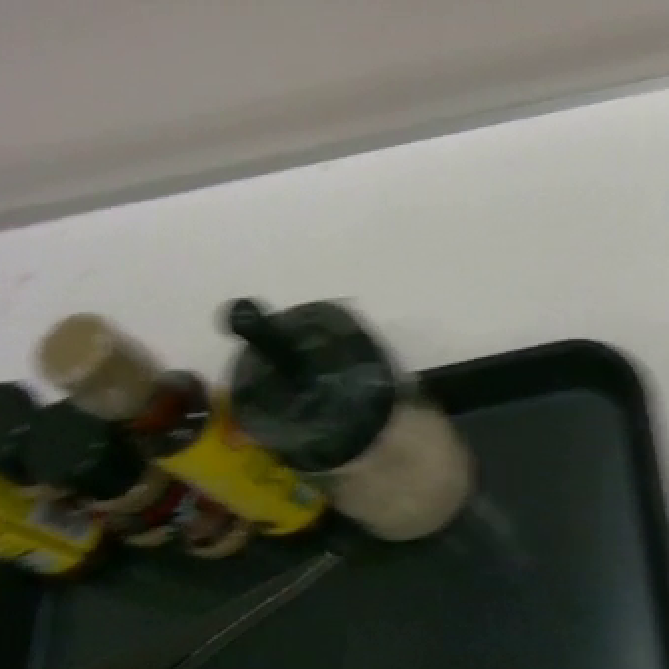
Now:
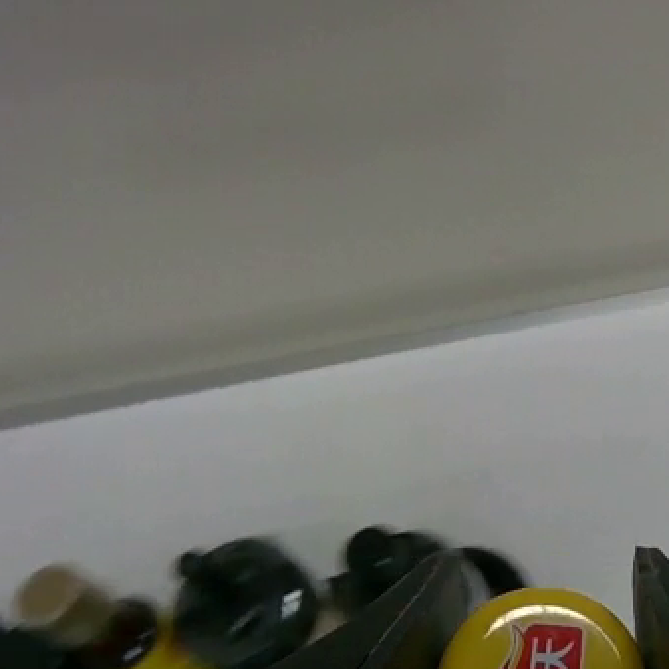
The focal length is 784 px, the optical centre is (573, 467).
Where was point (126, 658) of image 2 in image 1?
[172, 437]
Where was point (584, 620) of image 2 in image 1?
moved
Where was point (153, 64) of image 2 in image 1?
out of view
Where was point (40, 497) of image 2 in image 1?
[94, 290]
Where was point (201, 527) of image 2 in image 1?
hidden
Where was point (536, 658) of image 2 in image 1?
moved
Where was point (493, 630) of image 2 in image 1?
moved
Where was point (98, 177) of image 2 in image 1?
out of view
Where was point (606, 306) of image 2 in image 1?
out of view
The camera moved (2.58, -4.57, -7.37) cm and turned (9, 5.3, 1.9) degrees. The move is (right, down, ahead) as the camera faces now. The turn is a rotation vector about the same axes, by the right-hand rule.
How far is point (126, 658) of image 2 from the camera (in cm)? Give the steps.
Same point in image 1: (172, 437)
Lens distortion: small
With the camera's turn undone = (172, 437) rotated by (-9, -5.3, -1.9) degrees = (73, 578)
Shift in y = 578 - 658 = -80 px
Pixels from centre = 578 - 467 = 111 px
Depth = (focal length * move down - pixels from centre * move ahead) / shift = (784 * (-4.57) - 111 * (-7.37)) / (-80) = (-3582.88 - (-818.07)) / (-80) = -2764.81 / (-80) = 34.6 cm
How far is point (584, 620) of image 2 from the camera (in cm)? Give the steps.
Same point in image 1: it moved, so can't triangulate
Depth ~ 11.0 cm
